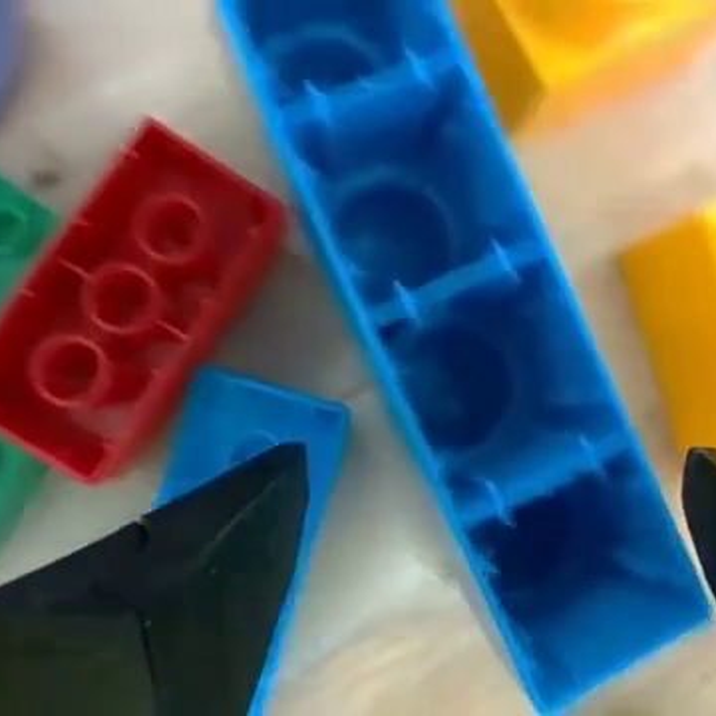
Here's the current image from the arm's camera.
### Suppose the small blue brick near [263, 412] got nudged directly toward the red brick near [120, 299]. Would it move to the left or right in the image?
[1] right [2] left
[2] left

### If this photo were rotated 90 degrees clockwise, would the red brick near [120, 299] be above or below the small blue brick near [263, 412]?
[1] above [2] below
[1] above

